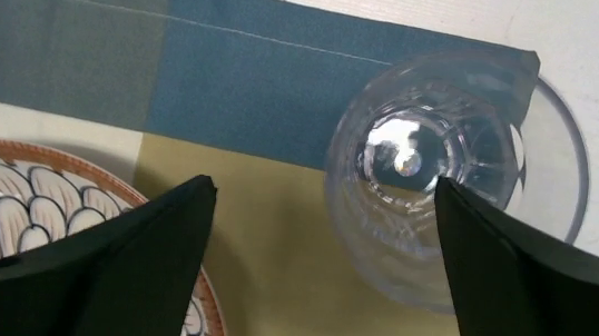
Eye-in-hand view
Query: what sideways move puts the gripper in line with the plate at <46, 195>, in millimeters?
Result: Best guess: 135 mm left.
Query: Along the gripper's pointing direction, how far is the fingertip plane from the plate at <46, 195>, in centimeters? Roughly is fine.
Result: Something like 3 cm.
